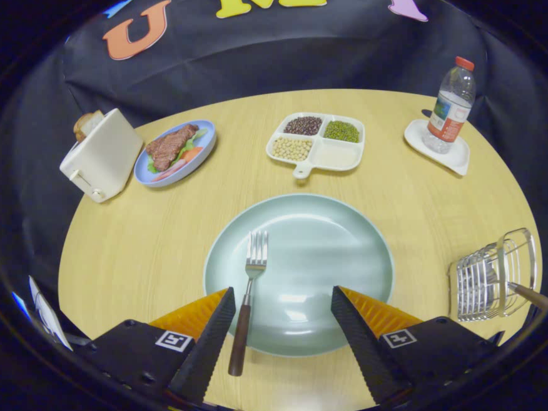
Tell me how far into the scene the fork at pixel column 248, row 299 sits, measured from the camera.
Roughly 18.4 cm

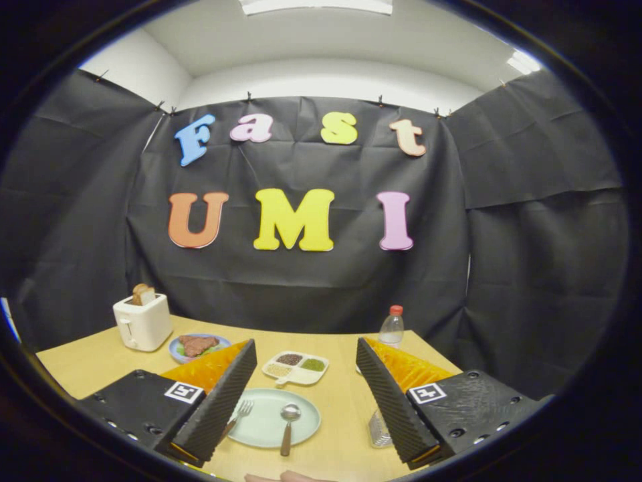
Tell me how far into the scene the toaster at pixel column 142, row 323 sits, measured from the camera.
Roughly 38.7 cm

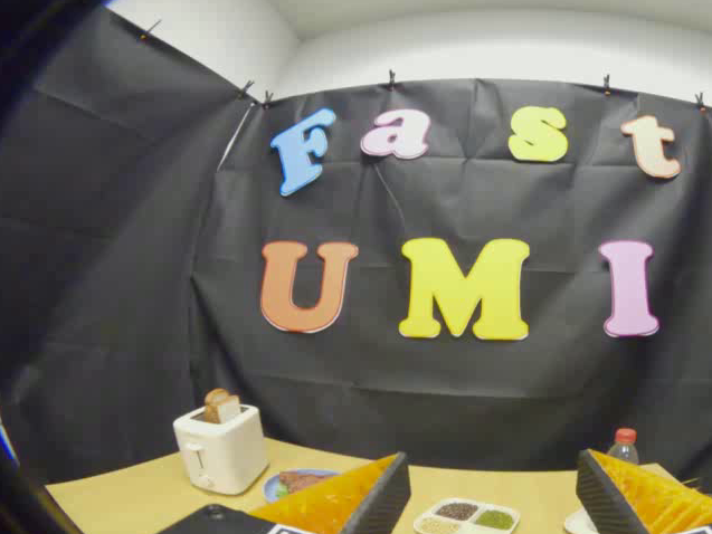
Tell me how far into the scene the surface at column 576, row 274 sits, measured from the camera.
Roughly 86.0 cm

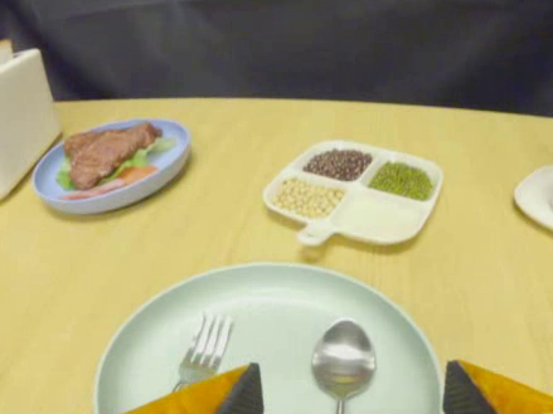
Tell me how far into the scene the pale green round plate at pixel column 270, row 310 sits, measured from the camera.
Roughly 28.2 cm

